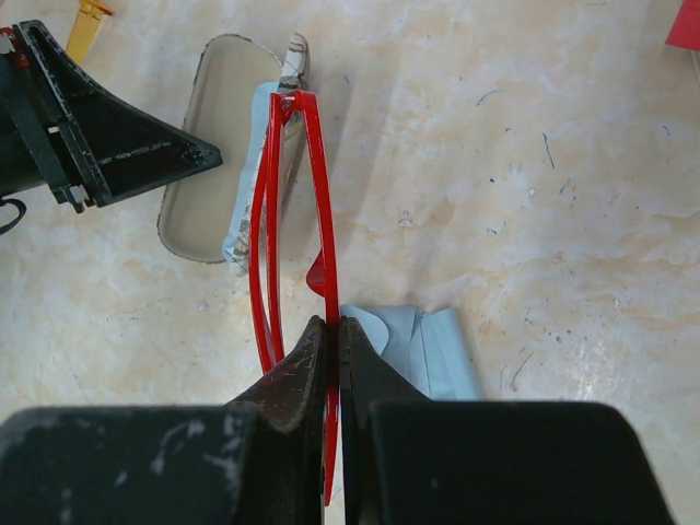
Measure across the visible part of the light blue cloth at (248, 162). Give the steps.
True size ≈ 12.9 cm
Edges: (226, 258), (267, 82)
Size in the image = √((267 − 226)² + (258 − 82)²) = 181 px
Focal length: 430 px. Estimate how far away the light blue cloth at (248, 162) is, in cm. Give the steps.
Depth = focal length × true size / size in the image = 430 × 12.9 / 181 = 30.6 cm
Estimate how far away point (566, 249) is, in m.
0.266
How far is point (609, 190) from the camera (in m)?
0.262
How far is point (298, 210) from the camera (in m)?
0.322
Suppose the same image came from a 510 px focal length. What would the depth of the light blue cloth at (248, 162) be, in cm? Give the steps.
Depth = focal length × true size / size in the image = 510 × 12.9 / 181 = 36.3 cm
